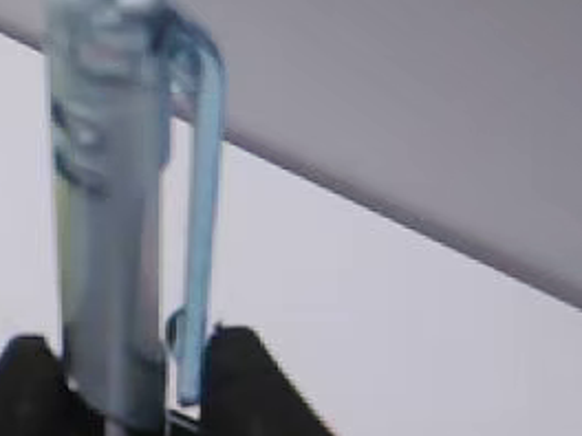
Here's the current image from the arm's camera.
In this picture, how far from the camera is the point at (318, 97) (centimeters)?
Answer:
31.0 cm
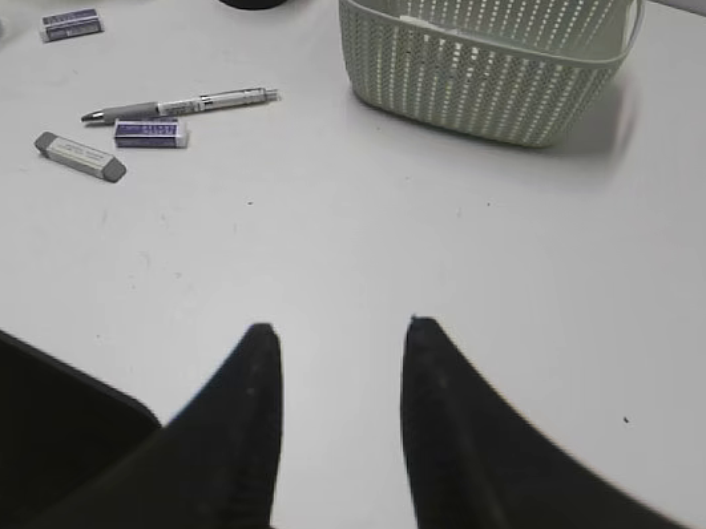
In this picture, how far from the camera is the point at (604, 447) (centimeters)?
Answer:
35.5 cm
